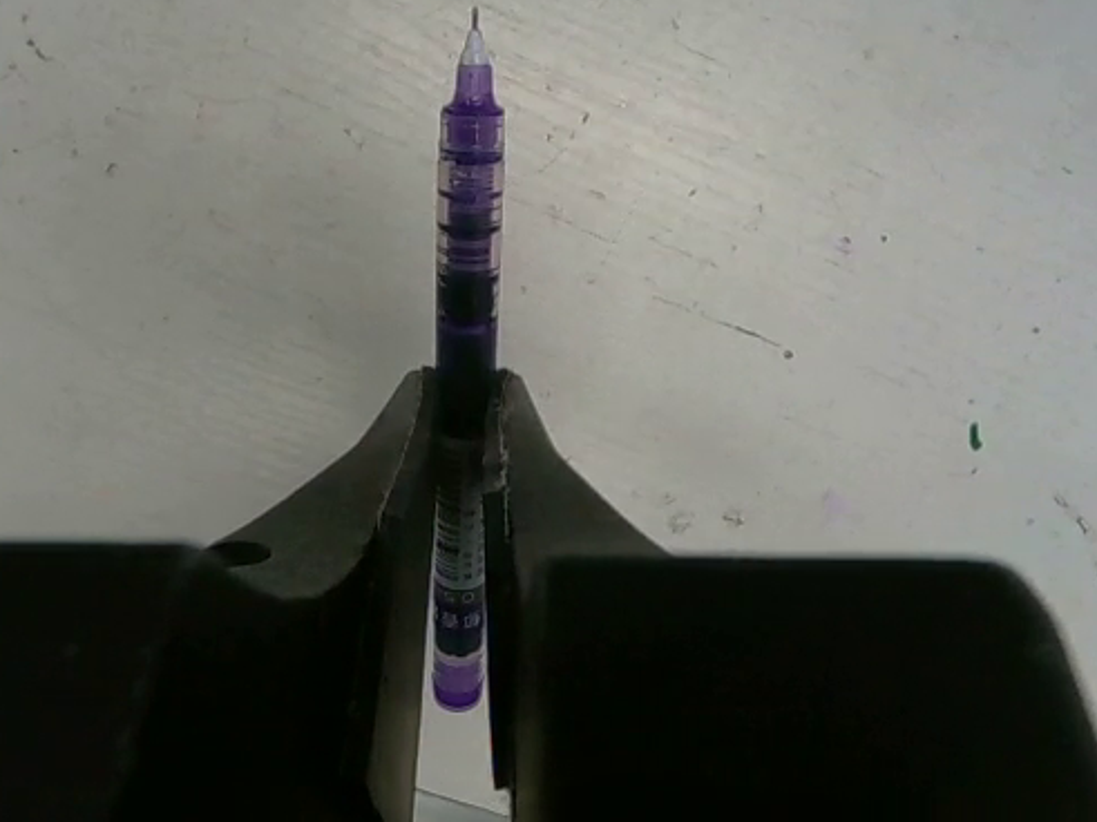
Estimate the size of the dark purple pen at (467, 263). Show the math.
Physical span ≈ 16.1 cm
Endpoints: (452, 709), (476, 10)
Apparent span = √((476 - 452)² + (709 - 10)²) = 699 px
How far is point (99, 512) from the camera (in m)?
0.231
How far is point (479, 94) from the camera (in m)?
0.124
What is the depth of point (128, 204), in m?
0.221
